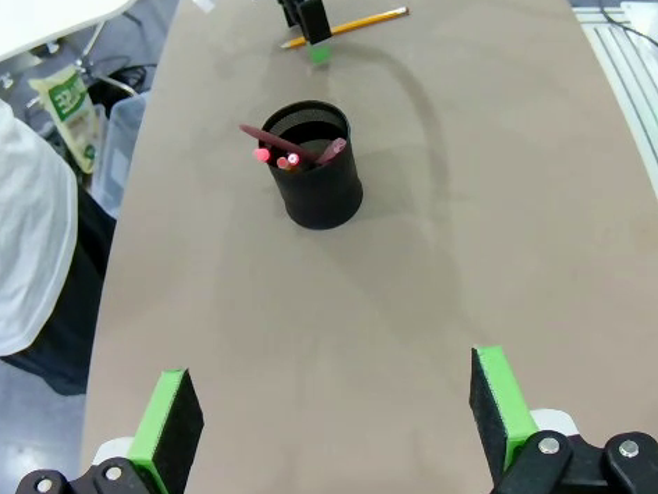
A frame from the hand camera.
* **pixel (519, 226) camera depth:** 0.470m.
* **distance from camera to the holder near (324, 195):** 0.456m.
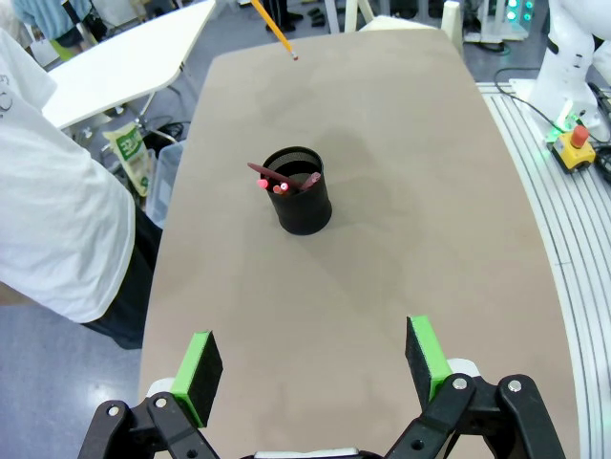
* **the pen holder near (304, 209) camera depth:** 0.453m.
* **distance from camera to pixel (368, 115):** 0.606m.
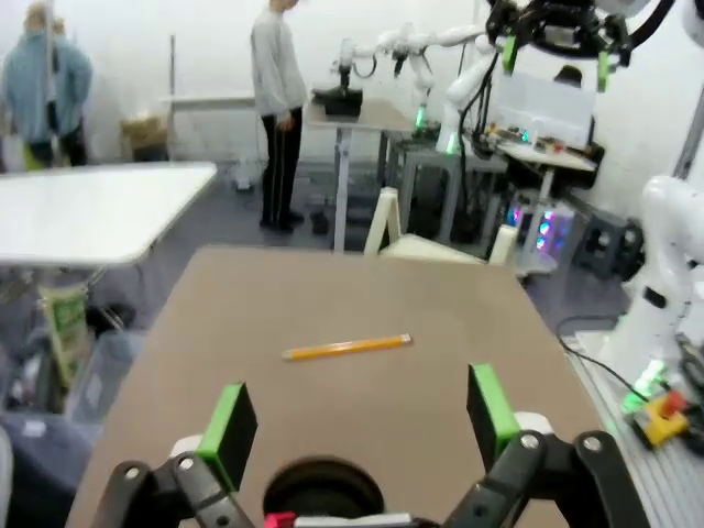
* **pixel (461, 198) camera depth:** 2.572m.
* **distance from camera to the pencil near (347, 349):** 0.515m.
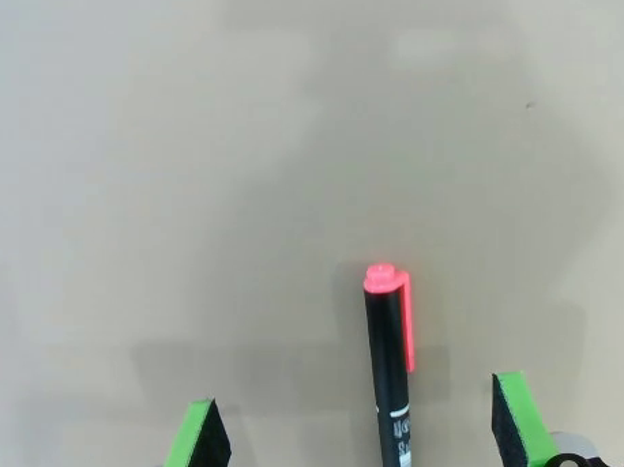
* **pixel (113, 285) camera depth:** 0.162m.
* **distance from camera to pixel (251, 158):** 0.144m.
